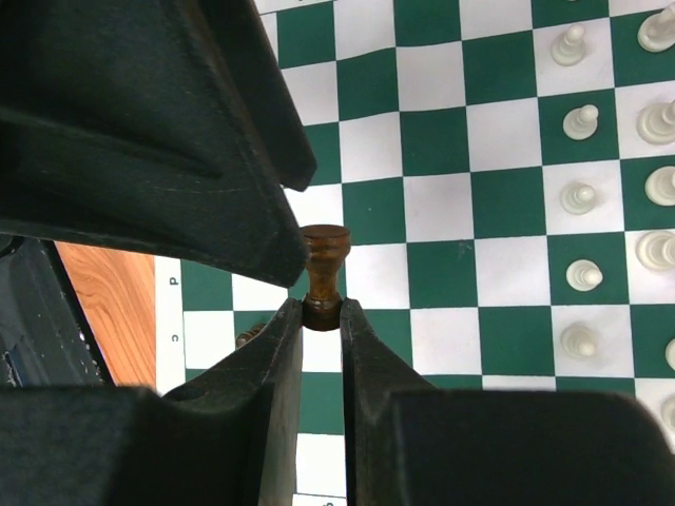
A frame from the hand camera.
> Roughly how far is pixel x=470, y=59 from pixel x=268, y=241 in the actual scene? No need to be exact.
Around 19 centimeters
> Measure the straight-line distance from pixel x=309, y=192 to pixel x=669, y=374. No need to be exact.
Around 21 centimeters
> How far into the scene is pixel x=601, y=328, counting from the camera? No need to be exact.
Around 23 centimeters
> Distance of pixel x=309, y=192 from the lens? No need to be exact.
Around 27 centimeters
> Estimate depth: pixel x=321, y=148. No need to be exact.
Around 27 centimeters
